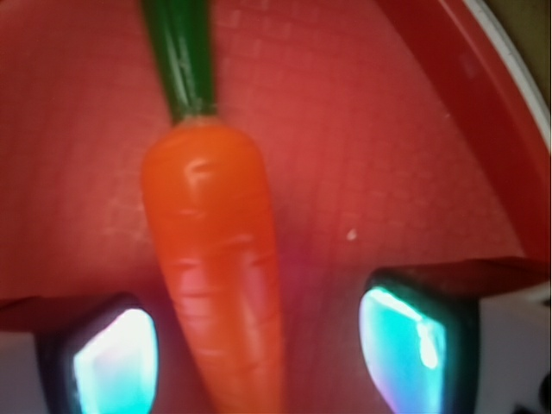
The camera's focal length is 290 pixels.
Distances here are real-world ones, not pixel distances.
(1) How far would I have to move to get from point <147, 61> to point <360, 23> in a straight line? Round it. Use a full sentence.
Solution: Point <147, 61> and point <360, 23> sit about 7 centimetres from each other.
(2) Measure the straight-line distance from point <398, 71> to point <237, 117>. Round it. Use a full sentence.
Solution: Point <398, 71> and point <237, 117> are 6 centimetres apart.
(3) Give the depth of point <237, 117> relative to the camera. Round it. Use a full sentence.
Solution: The depth of point <237, 117> is 8 centimetres.
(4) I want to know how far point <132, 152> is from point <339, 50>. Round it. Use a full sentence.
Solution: Point <339, 50> lies at a distance from point <132, 152> of about 7 centimetres.
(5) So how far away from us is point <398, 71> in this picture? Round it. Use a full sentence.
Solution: Relative to the camera, point <398, 71> sits at a depth of 9 centimetres.
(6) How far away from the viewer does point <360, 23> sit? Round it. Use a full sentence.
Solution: The camera's distance to point <360, 23> comes out to 9 centimetres.
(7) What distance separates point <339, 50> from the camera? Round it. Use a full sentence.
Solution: The image puts point <339, 50> at a depth of 9 centimetres.
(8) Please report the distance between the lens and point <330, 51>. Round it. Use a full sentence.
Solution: The estimated depth of point <330, 51> from the camera is 9 centimetres.
